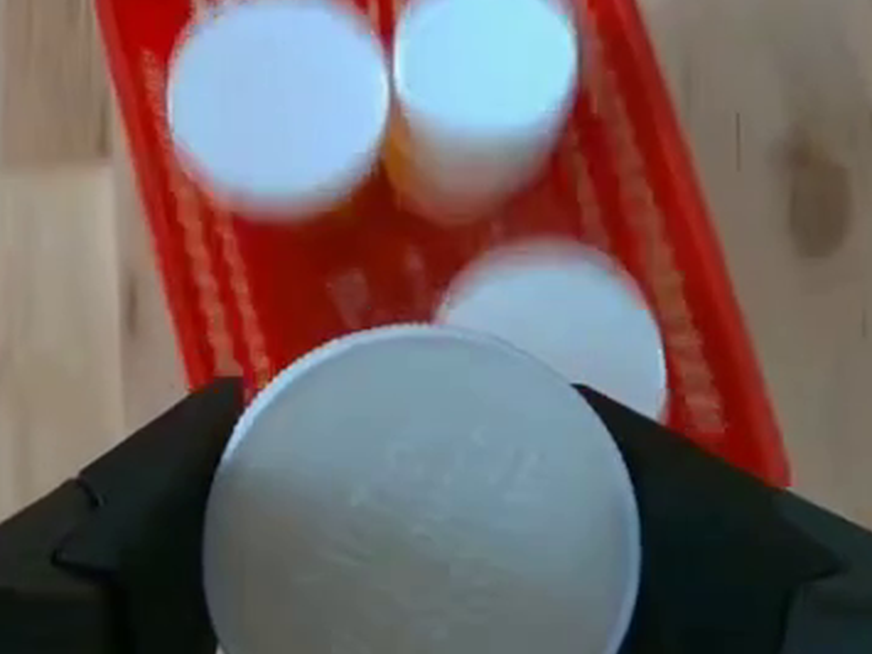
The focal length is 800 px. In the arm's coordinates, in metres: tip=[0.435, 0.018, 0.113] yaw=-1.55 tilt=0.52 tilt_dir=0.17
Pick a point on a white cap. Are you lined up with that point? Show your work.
White cap: pixel (418, 515)
Going straight down, the gripper lands at: (409, 426)
Offset right in the image ≈ 0.001 m
Offset up in the image ≈ -0.009 m
Image right, in the arm's axes = (cos(yaw), sin(yaw)) = (cos(-1.55), sin(-1.55)) = (0.021, -1.000)
Image up, in the arm's axes = (-sin(yaw), cos(yaw)) = (1.000, 0.021)
Move = offset right × image right + offset up × image up = 0.001 × (0.021, -1.000) + (-0.009) × (1.000, 0.021) = (-0.009, -0.001) m
Target = tip + move = (0.435, 0.018) + (-0.009, -0.001) = (0.426, 0.017) m
Distance to move = √((-0.009)² + (-0.001)²) = 0.009 m
Lined up (within 0.02 m)? 0.009 < 0.02, so yes
